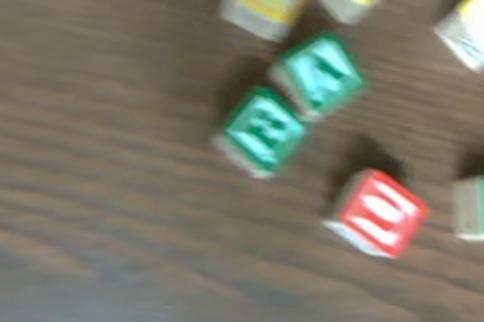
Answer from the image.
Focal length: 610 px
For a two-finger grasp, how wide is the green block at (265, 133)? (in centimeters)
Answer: The green block at (265, 133) is roughly 3.3 cm across.
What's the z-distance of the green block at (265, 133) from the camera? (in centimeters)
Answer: As far as I can tell, the green block at (265, 133) is 27.7 cm from the camera.
